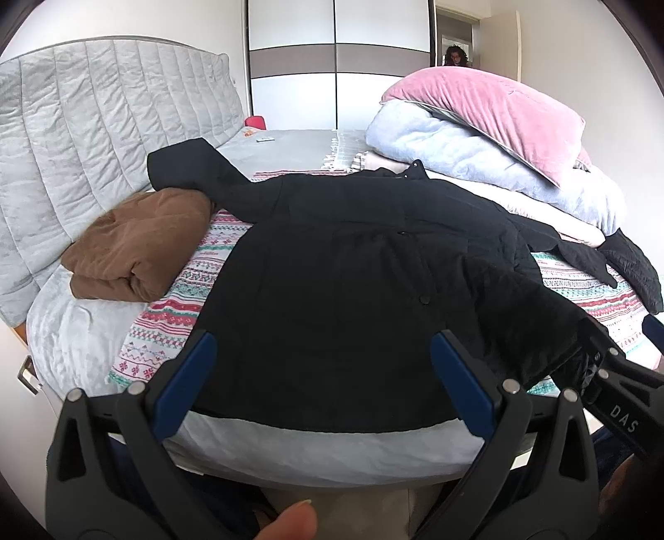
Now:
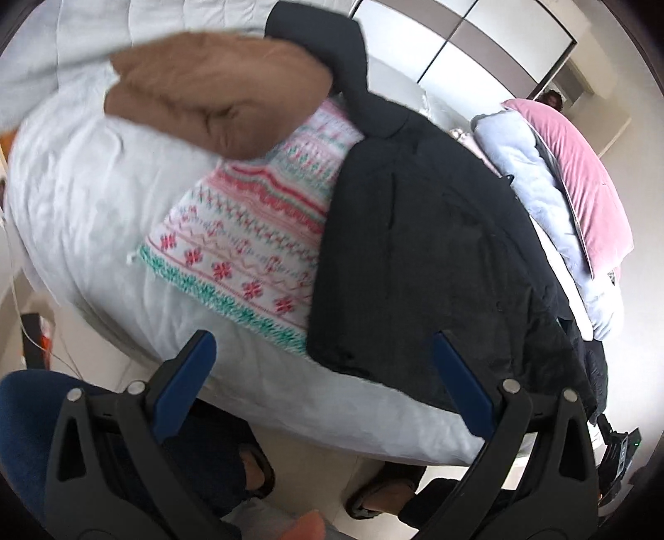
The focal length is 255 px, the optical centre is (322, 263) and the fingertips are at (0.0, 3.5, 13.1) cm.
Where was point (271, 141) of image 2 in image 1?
[169, 277]
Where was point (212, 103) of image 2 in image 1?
[121, 272]
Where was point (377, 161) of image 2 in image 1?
[249, 247]
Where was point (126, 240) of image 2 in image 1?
[104, 372]
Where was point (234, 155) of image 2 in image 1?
[152, 299]
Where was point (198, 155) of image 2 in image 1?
[134, 307]
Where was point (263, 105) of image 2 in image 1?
[142, 260]
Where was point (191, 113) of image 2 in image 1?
[118, 282]
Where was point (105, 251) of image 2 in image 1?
[96, 381]
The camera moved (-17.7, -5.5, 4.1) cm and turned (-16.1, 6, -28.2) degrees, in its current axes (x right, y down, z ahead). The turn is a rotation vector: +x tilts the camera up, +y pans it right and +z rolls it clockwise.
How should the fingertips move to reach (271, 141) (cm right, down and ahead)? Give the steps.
In image 1: (169, 277)
Lens distortion: too large to triangulate
Depth ≈ 24.6 cm
Right of the camera ≈ -5.4 cm
Down from the camera ≈ -13.0 cm
Offset = (right, down, depth) - fingertips = (-5.4, -13.0, 24.6) - (0.0, 3.5, 13.1) = (-5.4, -16.5, 11.5) cm
Would closing now pinch that exact spot? no
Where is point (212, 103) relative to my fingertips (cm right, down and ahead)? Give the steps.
In image 1: (121, 272)
Lens distortion: too large to triangulate
Depth ≈ 20.3 cm
Right of the camera ≈ -11.1 cm
Down from the camera ≈ -16.2 cm
Offset = (right, down, depth) - fingertips = (-11.1, -16.2, 20.3) - (0.0, 3.5, 13.1) = (-11.1, -19.7, 7.2) cm
Would closing now pinch that exact spot? no
